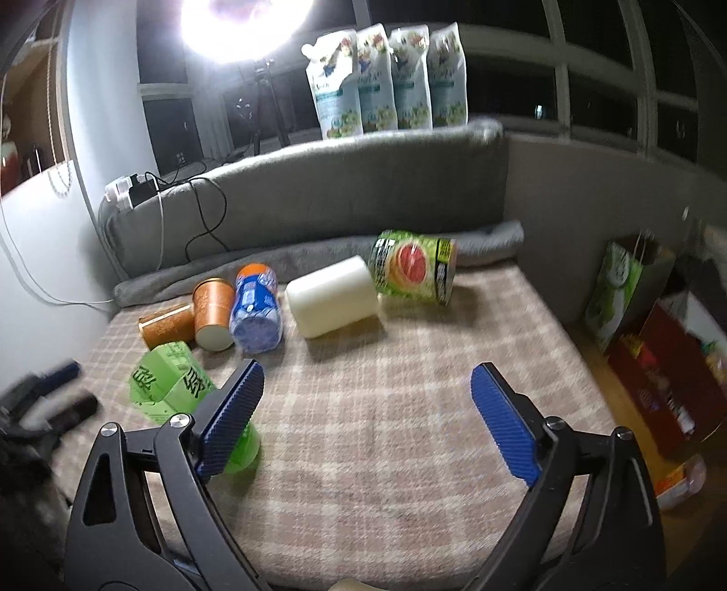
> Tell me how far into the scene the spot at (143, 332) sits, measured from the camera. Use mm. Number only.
285
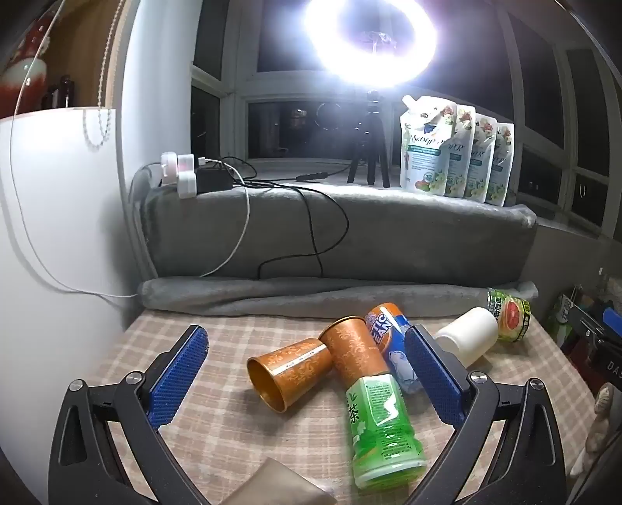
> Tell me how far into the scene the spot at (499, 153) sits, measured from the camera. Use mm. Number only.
402
